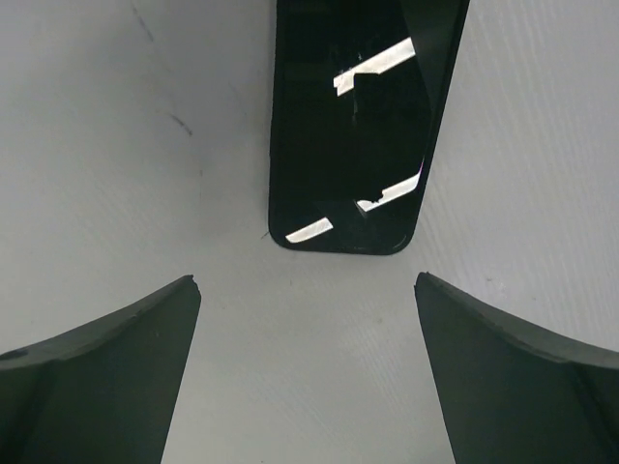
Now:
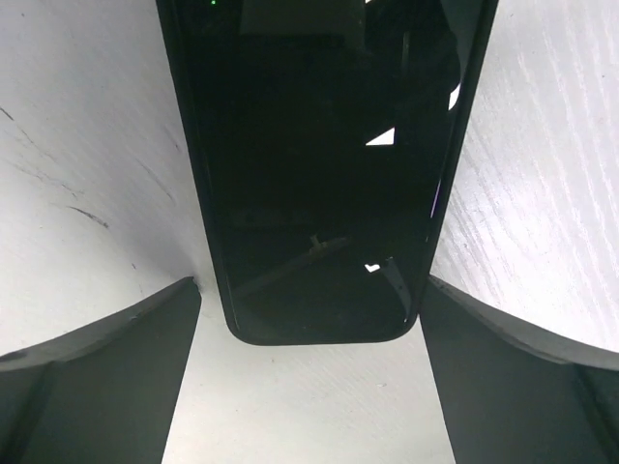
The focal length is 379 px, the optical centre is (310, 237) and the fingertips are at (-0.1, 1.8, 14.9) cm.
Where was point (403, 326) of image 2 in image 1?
[403, 239]
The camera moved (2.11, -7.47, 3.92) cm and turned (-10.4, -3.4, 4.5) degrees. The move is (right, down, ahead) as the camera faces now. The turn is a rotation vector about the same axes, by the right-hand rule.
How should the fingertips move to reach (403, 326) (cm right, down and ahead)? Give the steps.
Same point in image 1: (403, 239)
Lens distortion: small
With the camera's turn undone = (403, 239) rotated by (10.4, 3.4, -4.5) degrees = (426, 160)
Disparity in y = 160 − 326 = -166 px
Pixels from centre = 160 − 237 = -77 px
Depth = (focal length × move down − pixels from centre × move ahead) ÷ disparity = (379 × (-7.47) − (-77) × 3.92) ÷ (-166) = (-2831.13 − (-301.84)) ÷ (-166) = -2529.29 ÷ (-166) = 15.2 cm
Right of the camera = (x − centre x) × depth ÷ focal length = (403 − 310) × 15.2 ÷ 379 = 3.7 cm
Down from the camera = (y − centre y) × depth ÷ focal length = (326 − 237) × 15.2 ÷ 379 = 3.6 cm
Offset = (right, down, depth) − fingertips = (3.7, 3.6, 15.2) − (-0.1, 1.8, 14.9) = (3.8, 1.8, 0.3) cm
Would the fingertips close on that exact spot? maybe
